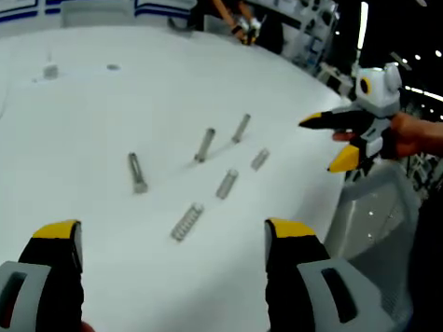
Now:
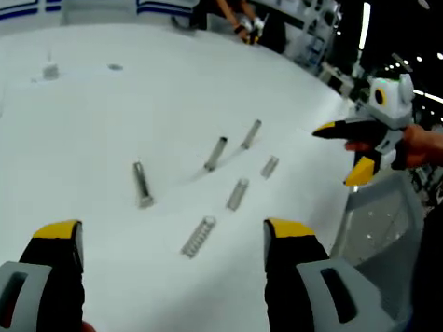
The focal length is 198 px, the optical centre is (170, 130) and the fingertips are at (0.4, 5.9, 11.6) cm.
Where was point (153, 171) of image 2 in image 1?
[147, 161]
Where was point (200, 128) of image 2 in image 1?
[191, 123]
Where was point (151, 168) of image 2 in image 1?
[145, 158]
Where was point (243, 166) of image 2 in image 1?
[234, 158]
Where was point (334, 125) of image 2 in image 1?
[320, 115]
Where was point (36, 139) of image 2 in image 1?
[37, 134]
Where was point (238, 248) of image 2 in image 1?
[226, 235]
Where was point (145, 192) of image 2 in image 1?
[140, 180]
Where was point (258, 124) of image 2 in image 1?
[248, 118]
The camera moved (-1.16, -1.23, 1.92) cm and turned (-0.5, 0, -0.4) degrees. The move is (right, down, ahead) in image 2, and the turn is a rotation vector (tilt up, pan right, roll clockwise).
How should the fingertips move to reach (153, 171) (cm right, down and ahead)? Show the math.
Match in image 1: (147, 161)
Lens distortion: small
Without the rotation = (147, 161) rotated by (0.5, 0, 0.4) degrees = (147, 159)
Shift in y = 159 − 171 = -12 px
Pixels from centre = 159 − 130 = 29 px
Depth = (focal length × move down − pixels from centre × move ahead) / shift = (198 × (-1.23) − 29 × 1.92) / (-12) = (-243.54 − 55.68) / (-12) = -299.22 / (-12) = 24.9 cm
Right of the camera = (x − centre x) × depth / focal length = (153 − 170) × 24.9 / 198 = -2.1 cm
Down from the camera = (y − centre y) × depth / focal length = (171 − 130) × 24.9 / 198 = 5.2 cm
Offset = (right, down, depth) − fingertips = (-2.1, 5.2, 24.9) − (0.4, 5.9, 11.6) = (-2.5, -0.7, 13.3) cm
Would the fingertips close on that exact spot? no
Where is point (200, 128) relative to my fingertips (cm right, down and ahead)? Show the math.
Match in image 1: (191, 123)
Lens distortion: small
Without the rotation = (191, 123) rotated by (0.5, 0, 0.4) degrees = (191, 121)
Shift in x = 191 − 200 = -9 px, too small to triangulate
Depth ≈ 35.4 cm
Right of the camera = (x − centre x) × depth / focal length = (200 − 170) × 35.4 / 198 = 5.4 cm
Down from the camera = (y − centre y) × depth / focal length = (128 − 130) × 35.4 / 198 = -0.4 cm
Offset = (right, down, depth) − fingertips = (5.4, -0.4, 35.4) − (0.4, 5.9, 11.6) = (5.0, -6.3, 23.8) cm
Would the fingertips close on that exact spot? no
